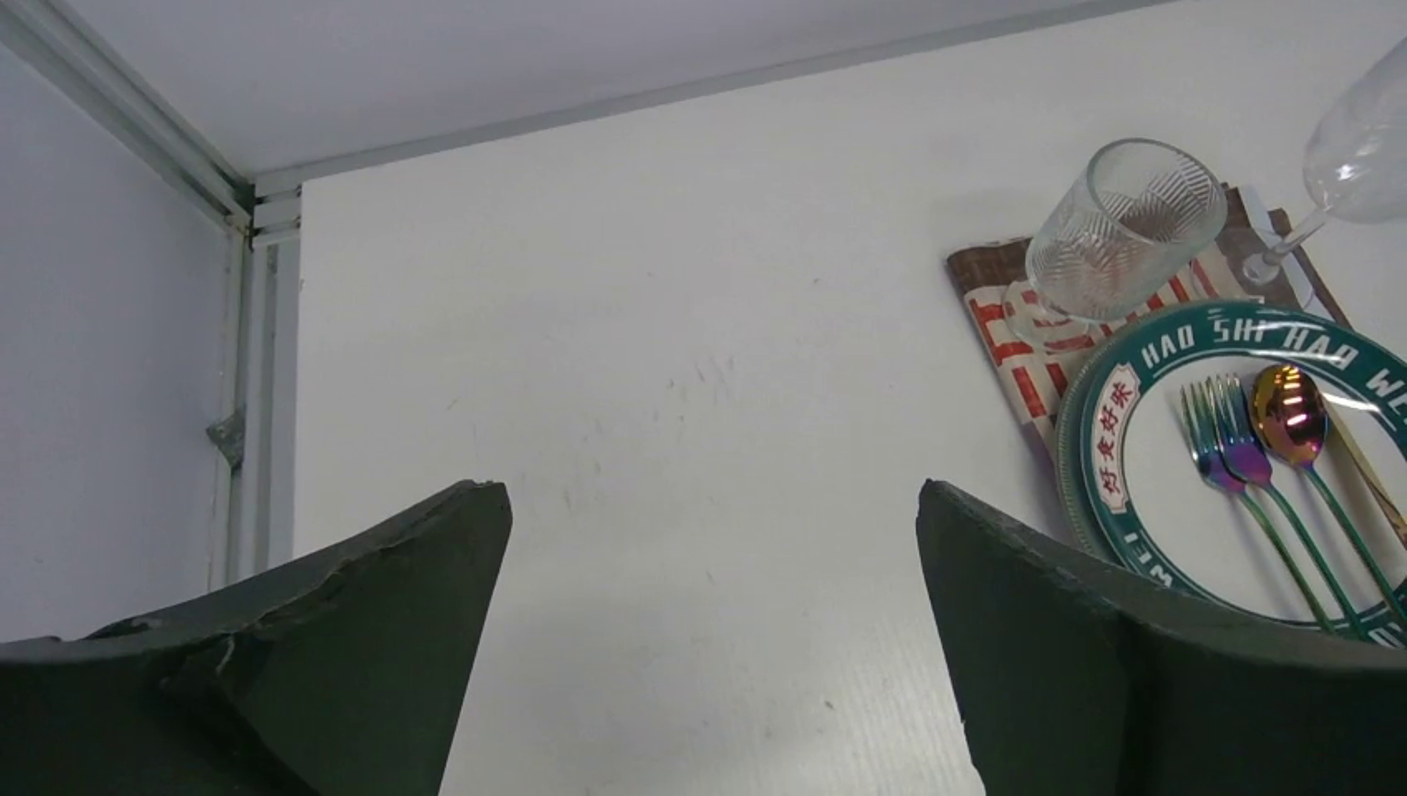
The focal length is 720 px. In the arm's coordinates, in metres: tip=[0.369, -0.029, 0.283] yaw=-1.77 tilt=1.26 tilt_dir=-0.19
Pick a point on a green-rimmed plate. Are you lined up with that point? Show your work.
Green-rimmed plate: pixel (1084, 428)
Where the gripper would land if lowered straight down: (738, 619)
Offset right in the image ≈ 0.188 m
Offset up in the image ≈ 0.094 m
Image right, in the arm's axes = (cos(yaw), sin(yaw)) = (cos(-1.77), sin(-1.77)) = (-0.198, -0.980)
Image up, in the arm's axes = (-sin(yaw), cos(yaw)) = (0.980, -0.198)
Move = offset right × image right + offset up × image up = 0.188 × (-0.198, -0.980) + 0.094 × (0.980, -0.198) = (0.055, -0.203) m
Goal = tip + move = (0.369, -0.029) + (0.055, -0.203) = (0.424, -0.232) m
Distance to move = √(0.055² + (-0.203)²) = 0.210 m
Lined up (within 0.02 m)? 0.210 ≥ 0.02, so no
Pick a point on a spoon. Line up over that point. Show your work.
Spoon: pixel (1290, 413)
Where the gripper would land if lowered straight down: (738, 619)
Offset right in the image ≈ 0.294 m
Offset up in the image ≈ 0.098 m
Image right, in the arm's axes = (cos(yaw), sin(yaw)) = (cos(-1.77), sin(-1.77)) = (-0.198, -0.980)
Image up, in the arm's axes = (-sin(yaw), cos(yaw)) = (0.980, -0.198)
Move = offset right × image right + offset up × image up = 0.294 × (-0.198, -0.980) + 0.098 × (0.980, -0.198) = (0.038, -0.308) m
Goal = tip + move = (0.369, -0.029) + (0.038, -0.308) = (0.407, -0.337) m
Distance to move = √(0.038² + (-0.308)²) = 0.310 m
Lined up before the move (within 0.02 m)? 0.310 ≥ 0.02, so no
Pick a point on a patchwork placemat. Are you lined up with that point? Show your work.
Patchwork placemat: pixel (999, 324)
Where the gripper would land if lowered straight down: (738, 619)
Offset right in the image ≈ 0.161 m
Offset up in the image ≈ 0.171 m
Image right, in the arm's axes = (cos(yaw), sin(yaw)) = (cos(-1.77), sin(-1.77)) = (-0.198, -0.980)
Image up, in the arm's axes = (-sin(yaw), cos(yaw)) = (0.980, -0.198)
Move = offset right × image right + offset up × image up = 0.161 × (-0.198, -0.980) + 0.171 × (0.980, -0.198) = (0.136, -0.192) m
Goal = tip + move = (0.369, -0.029) + (0.136, -0.192) = (0.505, -0.221) m
Distance to move = √(0.136² + (-0.192)²) = 0.235 m
Lined up (within 0.02 m)? 0.235 ≥ 0.02, so no
